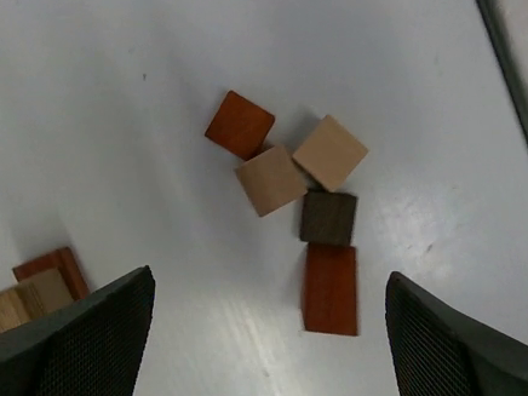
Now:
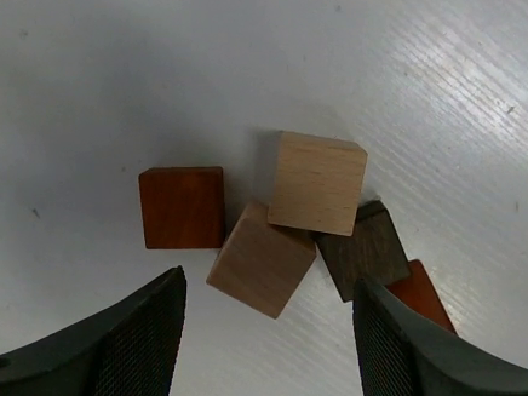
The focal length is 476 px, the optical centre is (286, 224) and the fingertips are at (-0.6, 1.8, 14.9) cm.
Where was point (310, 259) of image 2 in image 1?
[300, 194]
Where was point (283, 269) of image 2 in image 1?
[283, 189]
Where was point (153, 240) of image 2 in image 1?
[212, 132]
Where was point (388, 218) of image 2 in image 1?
[355, 203]
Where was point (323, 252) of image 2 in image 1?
[307, 199]
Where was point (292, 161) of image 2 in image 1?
[327, 130]
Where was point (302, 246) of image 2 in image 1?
[302, 181]
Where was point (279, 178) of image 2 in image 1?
[313, 136]
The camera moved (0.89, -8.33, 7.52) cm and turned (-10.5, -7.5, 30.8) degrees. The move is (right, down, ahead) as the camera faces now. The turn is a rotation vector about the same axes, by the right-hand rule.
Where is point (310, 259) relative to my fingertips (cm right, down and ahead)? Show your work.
In image 1: (300, 194)
Lens distortion: small
With the camera's turn undone = (300, 194) rotated by (10.5, 7.5, -30.8) degrees = (320, 88)
Shift in y = 88 - 259 = -171 px
Pixels from centre = 88 - 224 = -136 px
Depth = (focal length * move down - pixels from centre * move ahead) / shift = (476 * (-8.33) - (-136) * 7.52) / (-171) = (-3965.08 - (-1022.72)) / (-171) = -2942.36 / (-171) = 17.2 cm
Right of the camera = (x - centre x) * depth / focal length = (310 - 286) * 17.2 / 476 = 0.9 cm
Down from the camera = (y - centre y) * depth / focal length = (259 - 224) * 17.2 / 476 = 1.3 cm
Offset = (right, down, depth) - fingertips = (0.9, 1.3, 17.2) - (-0.6, 1.8, 14.9) = (1.5, -0.5, 2.3) cm
Between the fingers? no
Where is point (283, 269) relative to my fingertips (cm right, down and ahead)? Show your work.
In image 1: (283, 189)
Lens distortion: small
With the camera's turn undone = (283, 189) rotated by (10.5, 7.5, -30.8) degrees = (302, 93)
Shift in y = 93 - 269 = -176 px
Pixels from centre = 93 - 224 = -131 px
Depth = (focal length * move down - pixels from centre * move ahead) / shift = (476 * (-8.33) - (-131) * 7.52) / (-176) = (-3965.08 - (-985.12)) / (-176) = -2979.96 / (-176) = 16.9 cm
Right of the camera = (x - centre x) * depth / focal length = (283 - 286) * 16.9 / 476 = -0.1 cm
Down from the camera = (y - centre y) * depth / focal length = (269 - 224) * 16.9 / 476 = 1.6 cm
Offset = (right, down, depth) - fingertips = (-0.1, 1.6, 16.9) - (-0.6, 1.8, 14.9) = (0.5, -0.2, 2.0) cm
Between the fingers? maybe
